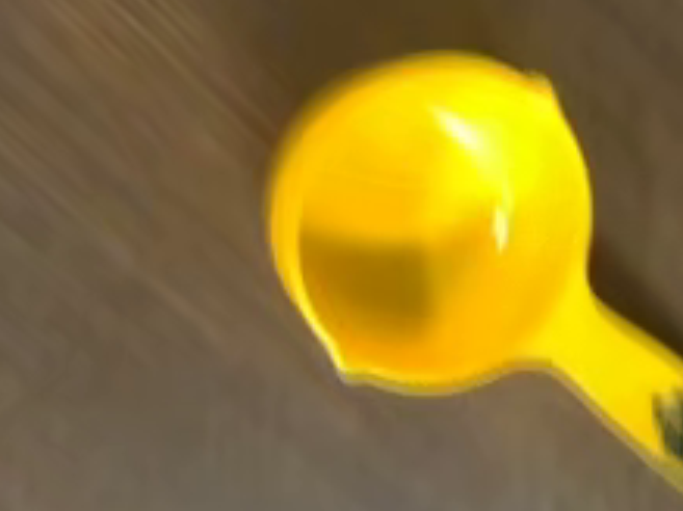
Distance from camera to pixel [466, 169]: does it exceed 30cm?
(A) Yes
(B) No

(B) No

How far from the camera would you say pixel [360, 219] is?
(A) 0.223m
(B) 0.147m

(A) 0.223m

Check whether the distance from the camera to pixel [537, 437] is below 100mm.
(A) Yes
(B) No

(B) No

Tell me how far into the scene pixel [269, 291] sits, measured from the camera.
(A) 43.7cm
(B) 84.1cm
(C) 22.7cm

(C) 22.7cm

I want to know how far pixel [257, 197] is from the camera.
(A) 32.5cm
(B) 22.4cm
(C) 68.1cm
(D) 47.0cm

(B) 22.4cm

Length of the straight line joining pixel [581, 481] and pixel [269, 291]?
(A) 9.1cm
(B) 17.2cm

(A) 9.1cm

